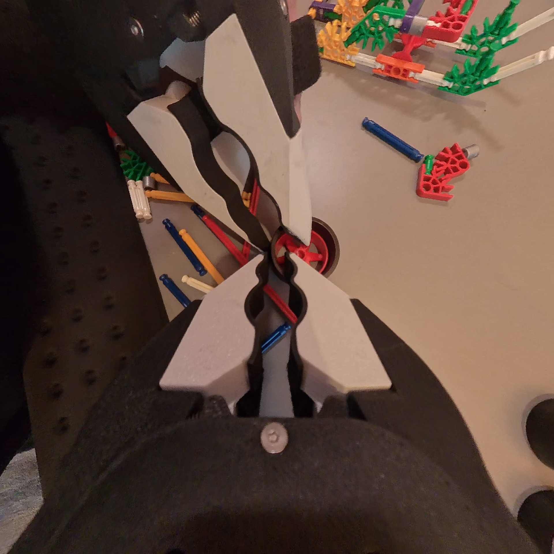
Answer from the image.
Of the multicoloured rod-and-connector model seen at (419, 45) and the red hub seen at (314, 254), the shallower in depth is the red hub.
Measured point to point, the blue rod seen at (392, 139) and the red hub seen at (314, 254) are 11.8cm apart.
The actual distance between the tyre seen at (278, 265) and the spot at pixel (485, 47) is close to 23.4cm.
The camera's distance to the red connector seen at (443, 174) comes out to 17.7cm.
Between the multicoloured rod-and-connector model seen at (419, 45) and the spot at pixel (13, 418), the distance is 41.6cm.
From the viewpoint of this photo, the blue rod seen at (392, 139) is 18.1cm away.
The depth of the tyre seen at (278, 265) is 14.8cm.
